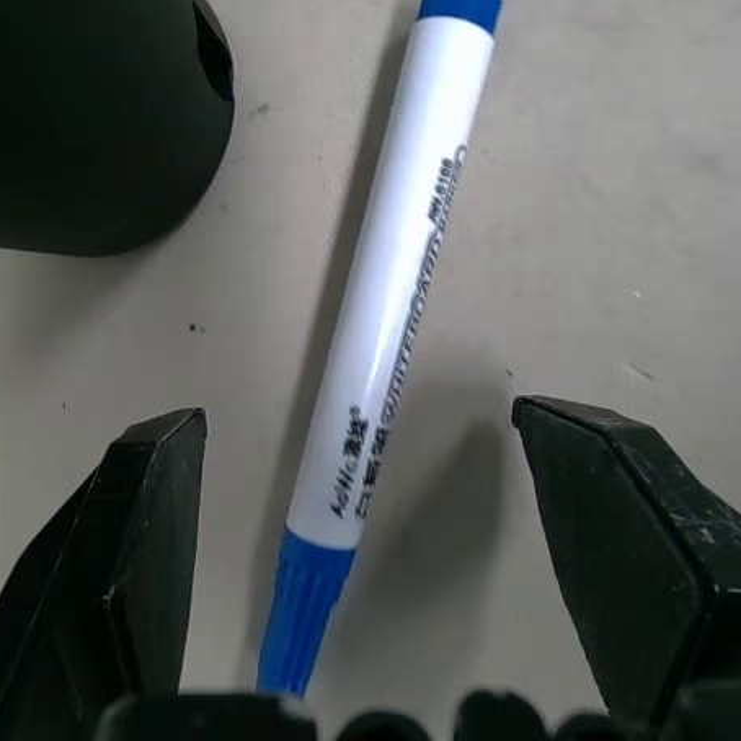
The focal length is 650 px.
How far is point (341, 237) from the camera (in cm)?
11.8
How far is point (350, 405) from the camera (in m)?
0.105
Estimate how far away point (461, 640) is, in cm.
11.4
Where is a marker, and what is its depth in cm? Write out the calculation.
Pixel: (392, 307)
Opposite edges: (336, 325), (412, 345)
Size in pixels = √((412 − 336)² + (345 − 325)²) = 79 px
Real size ≈ 1.3 cm
Distance = focal length × real size / size in pixels = 650 × 1.3 / 79 = 10.7 cm
